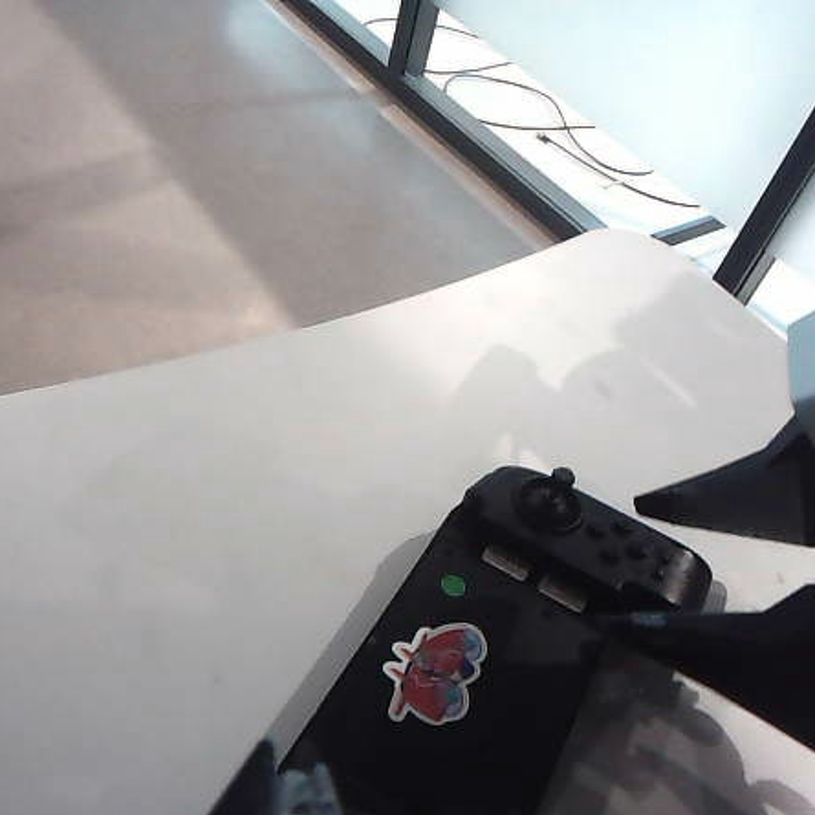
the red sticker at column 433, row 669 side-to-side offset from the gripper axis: 3.4 cm to the right.
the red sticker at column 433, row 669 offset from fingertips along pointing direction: 16.2 cm.
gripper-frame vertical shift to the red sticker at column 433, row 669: 14.2 cm down.
